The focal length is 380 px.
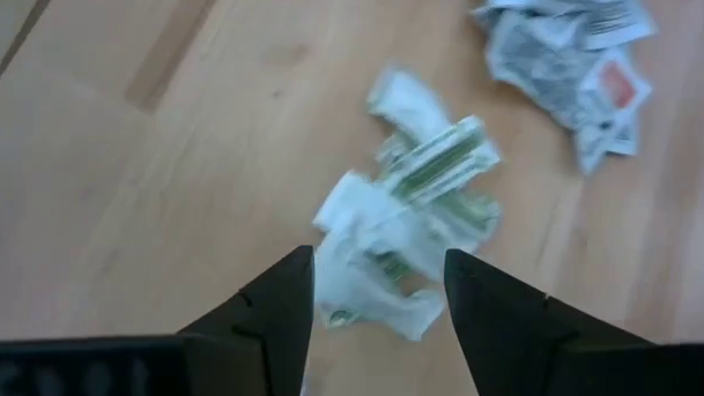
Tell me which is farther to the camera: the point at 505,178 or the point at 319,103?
the point at 505,178

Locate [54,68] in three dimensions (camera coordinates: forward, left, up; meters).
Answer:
(0.120, 0.097, 0.042)

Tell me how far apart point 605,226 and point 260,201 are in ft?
0.525

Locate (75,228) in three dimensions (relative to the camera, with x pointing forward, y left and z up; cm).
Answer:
(11.8, 8.8, -1.0)

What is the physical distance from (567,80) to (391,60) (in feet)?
0.272

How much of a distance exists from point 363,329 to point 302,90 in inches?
3.68

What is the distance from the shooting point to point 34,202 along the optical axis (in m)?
0.115

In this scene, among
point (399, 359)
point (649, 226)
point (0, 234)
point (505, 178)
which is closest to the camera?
point (0, 234)

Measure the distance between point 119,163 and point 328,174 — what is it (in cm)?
7.1

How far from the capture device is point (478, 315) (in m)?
0.085

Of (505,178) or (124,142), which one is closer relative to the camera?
(124,142)

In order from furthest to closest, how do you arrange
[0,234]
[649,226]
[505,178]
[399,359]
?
[649,226] → [505,178] → [399,359] → [0,234]

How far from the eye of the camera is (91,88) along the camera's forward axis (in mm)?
122

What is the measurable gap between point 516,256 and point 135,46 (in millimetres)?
169

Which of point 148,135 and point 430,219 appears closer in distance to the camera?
point 148,135

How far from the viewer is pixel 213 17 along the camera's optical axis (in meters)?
0.135

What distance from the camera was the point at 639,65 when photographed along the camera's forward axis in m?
0.193

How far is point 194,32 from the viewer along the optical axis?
0.133 m

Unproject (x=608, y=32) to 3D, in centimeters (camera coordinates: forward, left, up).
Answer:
(18.0, -12.4, 8.0)

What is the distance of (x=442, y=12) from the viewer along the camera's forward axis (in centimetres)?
16.3

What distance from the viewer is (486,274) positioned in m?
0.087

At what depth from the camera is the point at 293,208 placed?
137 millimetres

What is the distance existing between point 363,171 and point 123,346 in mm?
116
